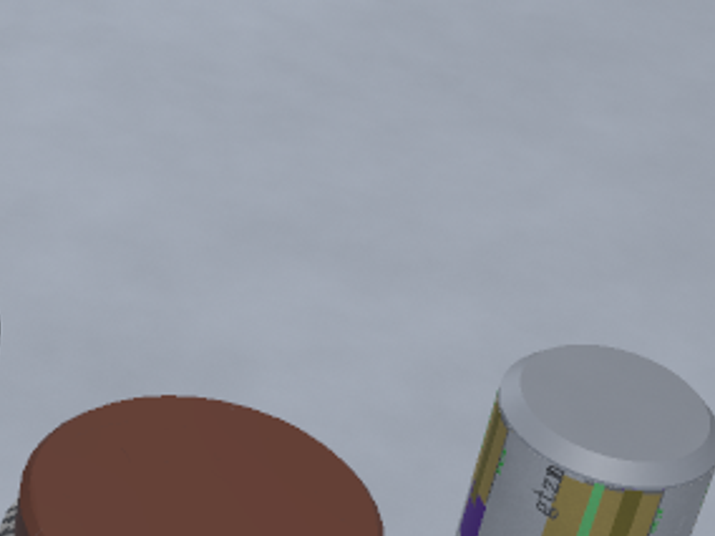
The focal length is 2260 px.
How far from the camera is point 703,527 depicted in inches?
28.72

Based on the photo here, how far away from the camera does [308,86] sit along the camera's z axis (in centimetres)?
92.2

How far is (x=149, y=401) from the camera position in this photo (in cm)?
52.1

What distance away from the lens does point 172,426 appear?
515mm

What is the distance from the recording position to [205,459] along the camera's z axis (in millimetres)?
507

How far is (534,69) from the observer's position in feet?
3.192
